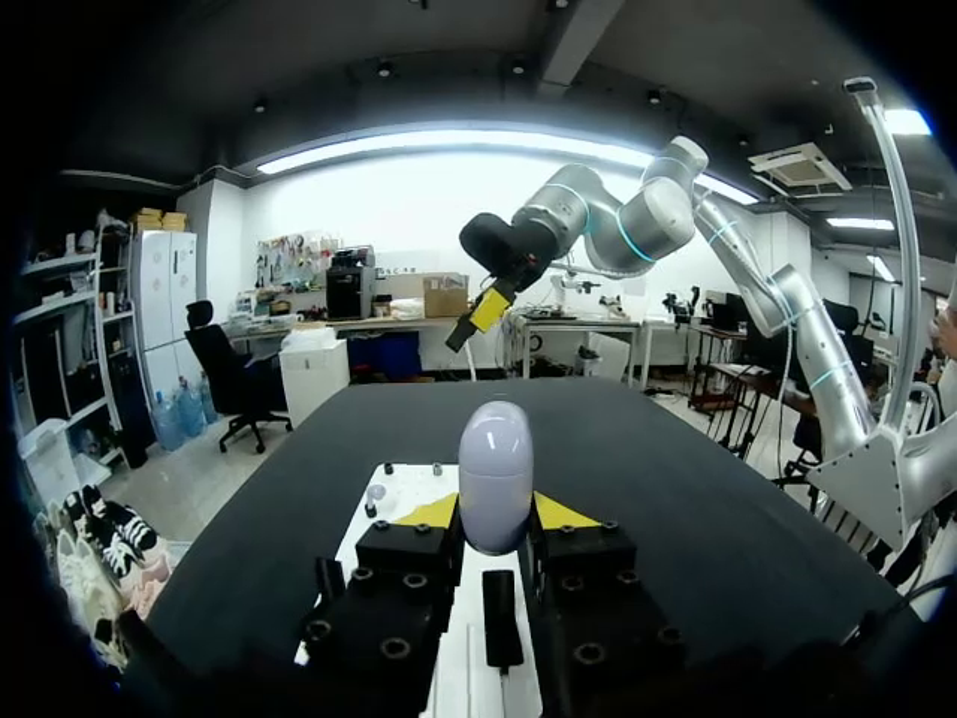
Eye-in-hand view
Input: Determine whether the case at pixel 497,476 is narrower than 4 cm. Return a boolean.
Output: True
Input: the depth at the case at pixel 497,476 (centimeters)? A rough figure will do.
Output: ~10 cm
